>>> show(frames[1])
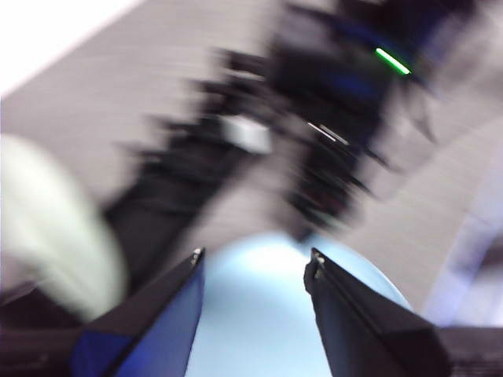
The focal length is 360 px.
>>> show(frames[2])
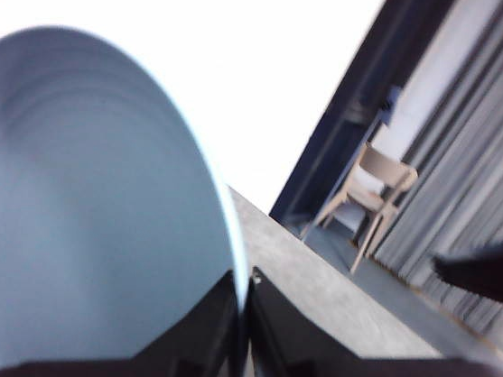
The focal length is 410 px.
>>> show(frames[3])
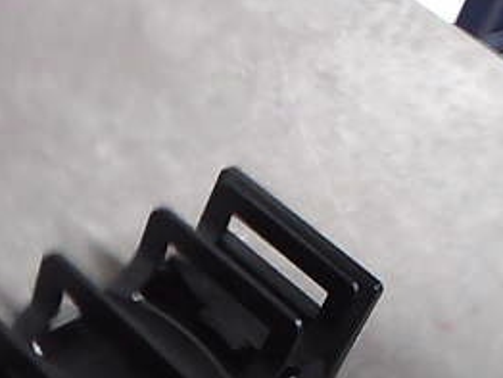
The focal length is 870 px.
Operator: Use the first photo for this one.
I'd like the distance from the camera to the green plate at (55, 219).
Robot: Roughly 0.332 metres from the viewpoint.
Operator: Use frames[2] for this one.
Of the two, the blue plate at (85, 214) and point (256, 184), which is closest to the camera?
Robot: Closer: the blue plate at (85, 214)
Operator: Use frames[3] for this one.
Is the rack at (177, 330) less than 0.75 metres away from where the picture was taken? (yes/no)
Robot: Yes.
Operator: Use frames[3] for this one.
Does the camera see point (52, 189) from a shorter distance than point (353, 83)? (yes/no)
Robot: Yes.
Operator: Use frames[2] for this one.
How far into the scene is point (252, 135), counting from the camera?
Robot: It's roughly 1.194 metres from the lens.
